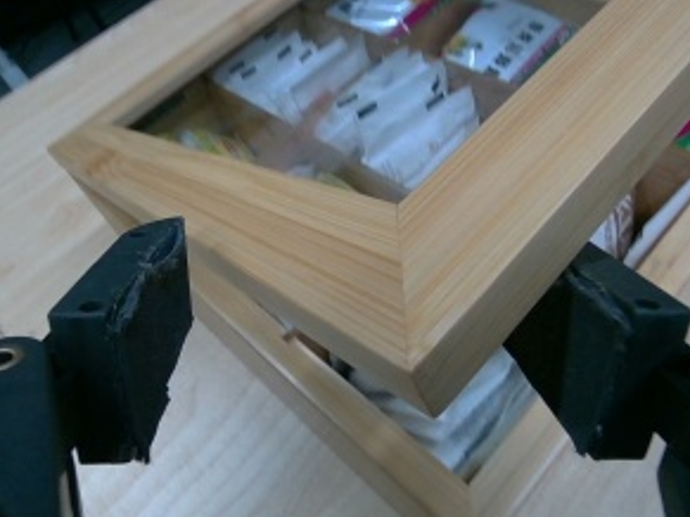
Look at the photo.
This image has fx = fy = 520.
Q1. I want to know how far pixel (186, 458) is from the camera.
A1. 21.9 centimeters.

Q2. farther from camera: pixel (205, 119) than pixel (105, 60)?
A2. No.

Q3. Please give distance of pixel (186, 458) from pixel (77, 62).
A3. 36.7 centimeters.

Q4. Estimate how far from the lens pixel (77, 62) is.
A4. 42.6 centimeters.

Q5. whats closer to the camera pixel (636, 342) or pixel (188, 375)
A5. Pixel (636, 342).

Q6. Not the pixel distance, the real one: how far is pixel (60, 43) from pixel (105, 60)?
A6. 168.1 centimeters.

